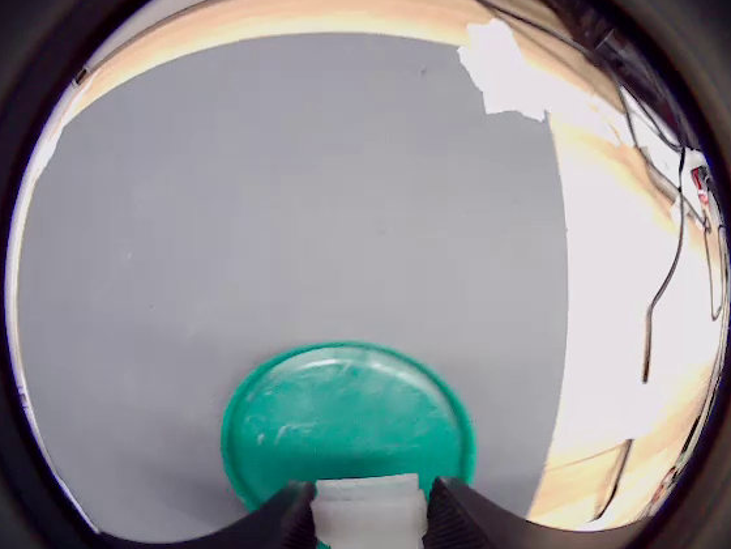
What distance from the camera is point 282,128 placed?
125 mm

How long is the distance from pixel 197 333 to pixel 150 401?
3.9 cm

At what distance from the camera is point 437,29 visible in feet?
0.451

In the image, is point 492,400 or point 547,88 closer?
point 492,400

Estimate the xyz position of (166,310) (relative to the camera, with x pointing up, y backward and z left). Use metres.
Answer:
(-0.012, -0.114, 0.072)

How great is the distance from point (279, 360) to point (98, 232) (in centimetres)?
10.8

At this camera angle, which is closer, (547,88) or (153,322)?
(153,322)

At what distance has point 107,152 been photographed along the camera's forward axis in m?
0.123

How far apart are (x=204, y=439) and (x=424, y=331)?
0.088 meters

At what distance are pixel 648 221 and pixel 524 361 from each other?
0.377 ft

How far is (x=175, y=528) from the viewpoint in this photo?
10.0 cm

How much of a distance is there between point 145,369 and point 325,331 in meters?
0.075

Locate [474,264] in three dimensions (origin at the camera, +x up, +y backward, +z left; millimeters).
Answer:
(3, -120, -36)

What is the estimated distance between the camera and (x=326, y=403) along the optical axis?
0.108m

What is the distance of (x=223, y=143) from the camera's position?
12.3 centimetres

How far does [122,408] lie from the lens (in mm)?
108

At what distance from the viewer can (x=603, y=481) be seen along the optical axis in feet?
0.353

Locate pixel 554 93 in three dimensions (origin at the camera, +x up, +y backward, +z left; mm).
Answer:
(95, -135, -96)

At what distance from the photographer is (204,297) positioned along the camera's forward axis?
0.115m

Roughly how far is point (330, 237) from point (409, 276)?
0.028 m
